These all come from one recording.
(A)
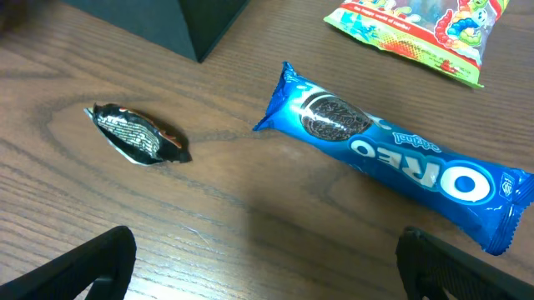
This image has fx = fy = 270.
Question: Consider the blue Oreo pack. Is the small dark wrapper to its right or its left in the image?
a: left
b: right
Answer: a: left

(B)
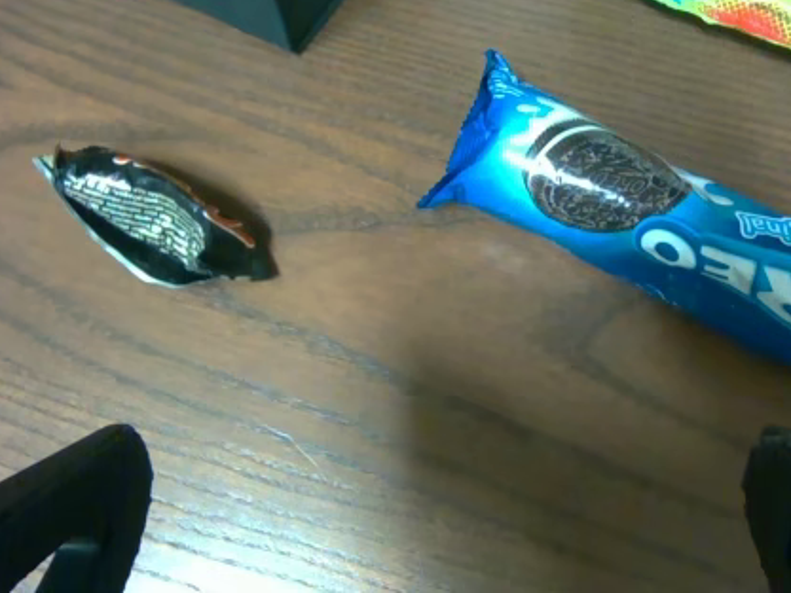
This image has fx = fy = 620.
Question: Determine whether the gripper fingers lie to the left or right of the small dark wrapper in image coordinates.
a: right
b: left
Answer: a: right

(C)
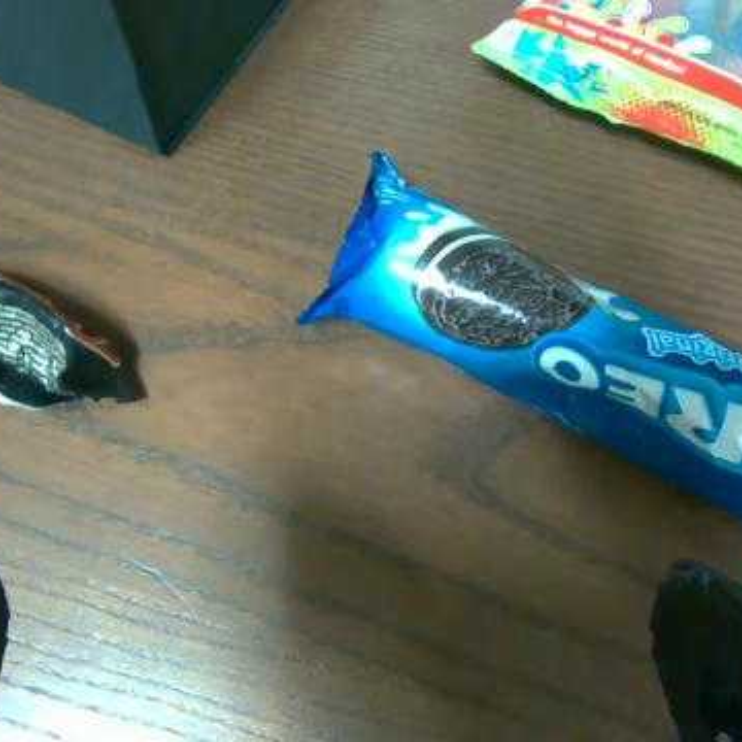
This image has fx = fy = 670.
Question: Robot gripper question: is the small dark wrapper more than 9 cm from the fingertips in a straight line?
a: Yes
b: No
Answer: a: Yes

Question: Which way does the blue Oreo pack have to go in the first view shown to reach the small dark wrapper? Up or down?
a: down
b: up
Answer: b: up

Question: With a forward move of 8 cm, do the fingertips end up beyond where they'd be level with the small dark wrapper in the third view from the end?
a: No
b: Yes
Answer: a: No

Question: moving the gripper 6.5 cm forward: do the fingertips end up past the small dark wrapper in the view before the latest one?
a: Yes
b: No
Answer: b: No

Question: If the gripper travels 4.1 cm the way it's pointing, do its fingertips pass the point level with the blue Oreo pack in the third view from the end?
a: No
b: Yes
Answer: a: No

